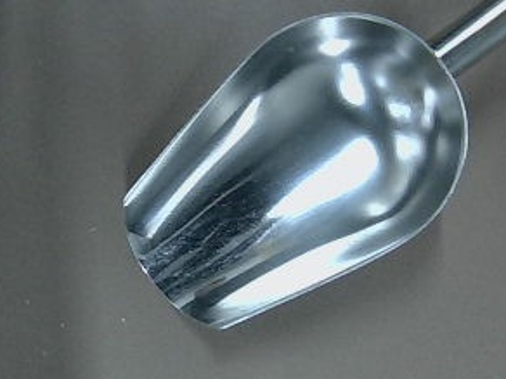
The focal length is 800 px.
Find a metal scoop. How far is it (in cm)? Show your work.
Position in the image: (326, 153)
Opposite edges: (322, 16), (464, 158)
Size in the image = sqrt((464 - 322)^2 + (158 - 16)^2) = 201 px
Physical size: about 7.9 cm
Depth = focal length * physical size / size in the image = 800 * 7.9 / 201 = 31.4 cm
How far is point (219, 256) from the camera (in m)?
0.342
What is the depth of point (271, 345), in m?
0.356
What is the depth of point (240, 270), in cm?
34.0
